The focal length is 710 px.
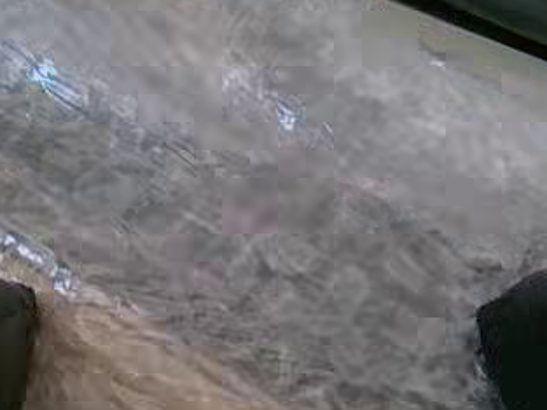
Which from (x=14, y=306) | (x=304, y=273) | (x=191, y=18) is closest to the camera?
(x=14, y=306)

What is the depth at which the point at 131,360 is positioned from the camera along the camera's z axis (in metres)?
0.10

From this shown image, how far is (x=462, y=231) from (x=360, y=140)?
0.076 feet

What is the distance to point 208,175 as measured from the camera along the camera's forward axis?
11.3 centimetres

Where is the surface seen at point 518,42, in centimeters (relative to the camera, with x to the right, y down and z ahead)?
(15.4, -10.2, 46.7)

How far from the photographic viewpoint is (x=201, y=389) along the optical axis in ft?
0.31

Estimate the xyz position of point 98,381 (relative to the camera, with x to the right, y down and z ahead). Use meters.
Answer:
(-0.024, 0.024, 0.093)

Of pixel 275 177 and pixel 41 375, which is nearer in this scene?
pixel 41 375

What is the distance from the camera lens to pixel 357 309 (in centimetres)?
10.2

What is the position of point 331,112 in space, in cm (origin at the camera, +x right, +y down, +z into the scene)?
(1.0, -1.6, 12.5)

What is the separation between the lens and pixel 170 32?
0.13 meters

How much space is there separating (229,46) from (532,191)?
57mm

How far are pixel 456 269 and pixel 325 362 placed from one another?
0.03 m

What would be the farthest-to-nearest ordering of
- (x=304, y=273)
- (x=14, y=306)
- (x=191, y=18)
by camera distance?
(x=191, y=18) > (x=304, y=273) > (x=14, y=306)

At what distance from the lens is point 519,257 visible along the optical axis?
0.359 feet

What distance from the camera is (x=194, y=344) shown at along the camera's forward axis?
0.319 feet

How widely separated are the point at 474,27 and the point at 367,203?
393 millimetres

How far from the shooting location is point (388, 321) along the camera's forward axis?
0.10 metres

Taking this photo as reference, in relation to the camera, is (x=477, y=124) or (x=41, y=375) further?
(x=477, y=124)

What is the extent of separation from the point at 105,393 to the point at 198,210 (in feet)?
0.10

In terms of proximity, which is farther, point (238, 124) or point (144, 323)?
point (238, 124)

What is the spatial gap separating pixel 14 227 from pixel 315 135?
0.05 m

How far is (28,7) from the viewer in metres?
0.13
